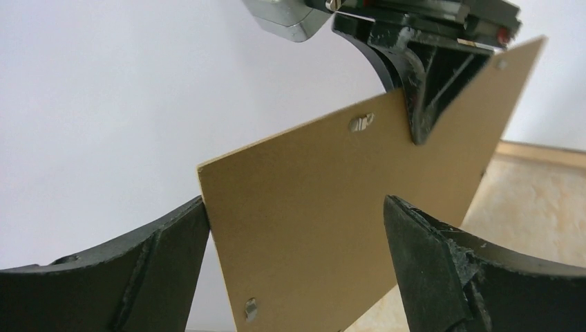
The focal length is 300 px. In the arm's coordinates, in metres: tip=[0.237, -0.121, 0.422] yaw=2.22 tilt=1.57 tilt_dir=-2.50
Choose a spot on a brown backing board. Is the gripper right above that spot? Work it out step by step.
Brown backing board: pixel (296, 189)
Spot straight below the gripper: (297, 204)
Error right in the image ≈ -0.008 m
Error up in the image ≈ 0.015 m
Image right, in the arm's axes = (cos(yaw), sin(yaw)) = (cos(2.22), sin(2.22)) = (-0.605, 0.797)
Image up, in the arm's axes = (-sin(yaw), cos(yaw)) = (-0.797, -0.605)
Move = error right · image right + error up · image up = -0.008 · (-0.605, 0.797) + 0.015 · (-0.797, -0.605) = (-0.007, -0.015) m
New position = tip + move = (0.237, -0.121) + (-0.007, -0.015) = (0.230, -0.136) m
Distance to move = √((-0.007)² + (-0.015)²) = 0.017 m
Lined up (within 0.02 m)? 0.017 < 0.02, so yes
